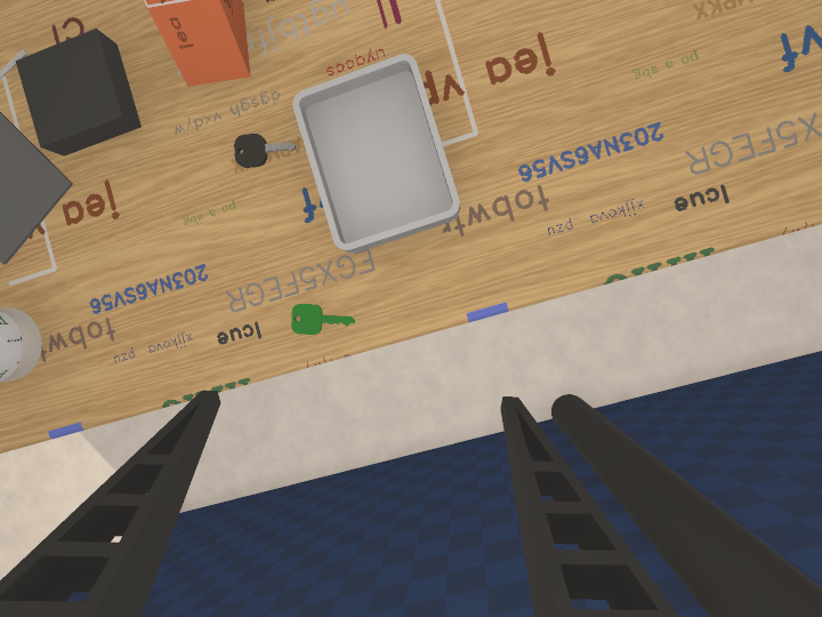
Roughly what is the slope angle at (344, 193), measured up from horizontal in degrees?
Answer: 0
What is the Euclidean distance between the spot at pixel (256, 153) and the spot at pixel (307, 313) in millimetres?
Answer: 113
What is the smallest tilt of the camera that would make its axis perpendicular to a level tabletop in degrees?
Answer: 6
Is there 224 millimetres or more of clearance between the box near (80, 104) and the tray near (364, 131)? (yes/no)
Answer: no
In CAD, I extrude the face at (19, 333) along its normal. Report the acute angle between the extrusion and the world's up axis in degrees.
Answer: 89
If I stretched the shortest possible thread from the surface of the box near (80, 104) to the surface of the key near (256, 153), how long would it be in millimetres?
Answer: 70
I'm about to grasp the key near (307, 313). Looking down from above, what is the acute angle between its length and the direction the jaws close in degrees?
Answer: 1
